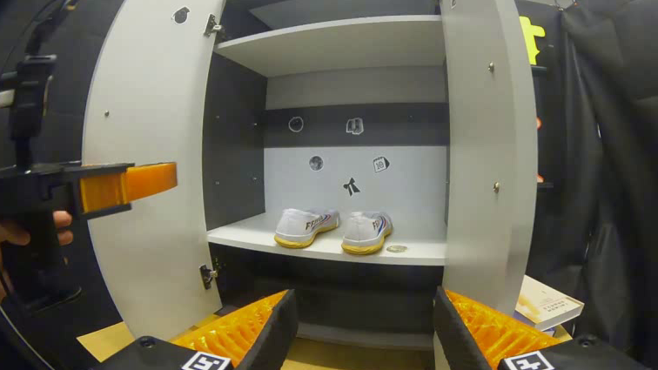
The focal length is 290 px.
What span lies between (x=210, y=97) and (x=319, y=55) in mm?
269

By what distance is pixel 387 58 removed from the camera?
591 millimetres

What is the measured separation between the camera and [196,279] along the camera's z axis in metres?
0.513

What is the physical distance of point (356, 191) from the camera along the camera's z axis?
2.306 ft

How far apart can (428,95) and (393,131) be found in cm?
13.6

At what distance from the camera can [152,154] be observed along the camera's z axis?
41.9 centimetres

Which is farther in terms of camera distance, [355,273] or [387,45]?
[355,273]

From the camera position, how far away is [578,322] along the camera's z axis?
0.610 meters

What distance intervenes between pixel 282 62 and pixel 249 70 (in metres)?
0.098

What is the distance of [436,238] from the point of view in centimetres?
49.3

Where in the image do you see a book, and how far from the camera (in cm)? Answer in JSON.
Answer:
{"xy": [547, 302], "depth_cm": 51.5}

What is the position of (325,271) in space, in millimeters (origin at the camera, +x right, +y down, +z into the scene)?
(-13, 267, 732)

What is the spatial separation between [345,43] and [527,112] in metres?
0.490

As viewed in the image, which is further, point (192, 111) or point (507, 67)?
point (192, 111)

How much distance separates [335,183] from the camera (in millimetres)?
717

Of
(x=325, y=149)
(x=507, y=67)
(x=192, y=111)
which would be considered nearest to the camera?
(x=507, y=67)

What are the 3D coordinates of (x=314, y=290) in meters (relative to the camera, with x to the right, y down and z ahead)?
(-0.044, 0.311, 0.684)

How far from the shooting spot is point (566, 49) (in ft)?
2.259
